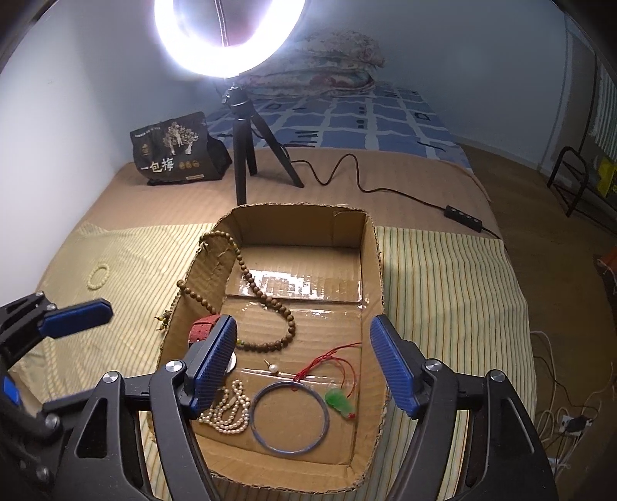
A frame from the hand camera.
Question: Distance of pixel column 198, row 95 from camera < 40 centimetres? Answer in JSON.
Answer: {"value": false}

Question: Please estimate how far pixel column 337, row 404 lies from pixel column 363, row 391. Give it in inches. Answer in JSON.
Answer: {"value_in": 1.0}

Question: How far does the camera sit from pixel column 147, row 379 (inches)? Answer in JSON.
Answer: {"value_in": 2.5}

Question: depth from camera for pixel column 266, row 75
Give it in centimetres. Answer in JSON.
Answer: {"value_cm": 82.6}

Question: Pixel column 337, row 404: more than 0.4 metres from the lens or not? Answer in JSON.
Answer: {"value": false}

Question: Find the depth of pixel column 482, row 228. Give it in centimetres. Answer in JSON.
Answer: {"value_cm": 30.0}

